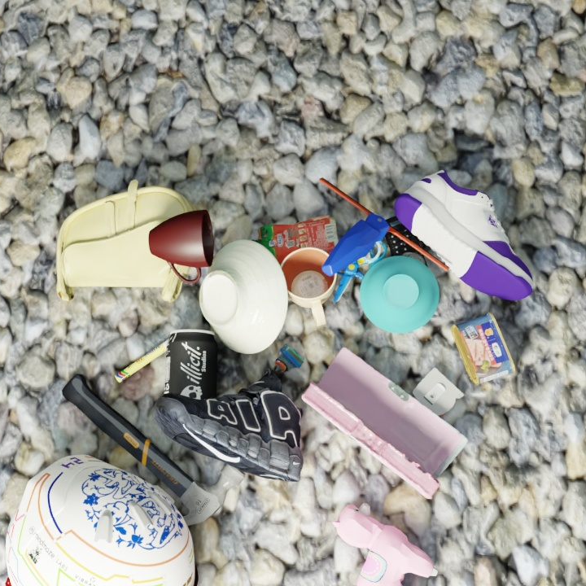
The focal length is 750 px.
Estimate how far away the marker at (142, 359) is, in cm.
120.3
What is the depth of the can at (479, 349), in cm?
112.3
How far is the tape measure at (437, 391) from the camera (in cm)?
113.3
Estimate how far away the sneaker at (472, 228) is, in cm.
115.4
